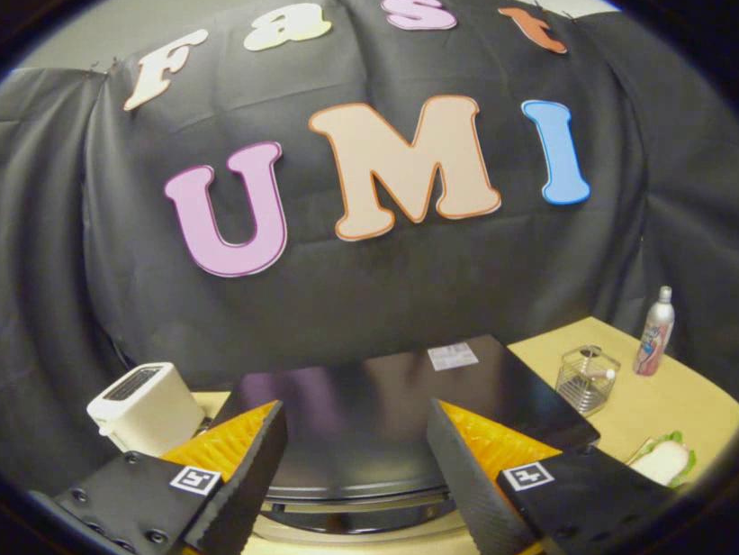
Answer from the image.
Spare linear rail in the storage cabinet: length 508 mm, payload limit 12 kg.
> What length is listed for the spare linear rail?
508 mm
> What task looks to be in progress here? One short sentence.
The open gripper is facing a dark flat-topped object on the table, but the exact task isn't clear.
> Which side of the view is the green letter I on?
Right side, but it's blue.
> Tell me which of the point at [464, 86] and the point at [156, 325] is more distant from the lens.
the point at [156, 325]
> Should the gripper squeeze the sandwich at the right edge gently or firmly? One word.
Gently
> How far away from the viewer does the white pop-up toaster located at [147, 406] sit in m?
0.313m
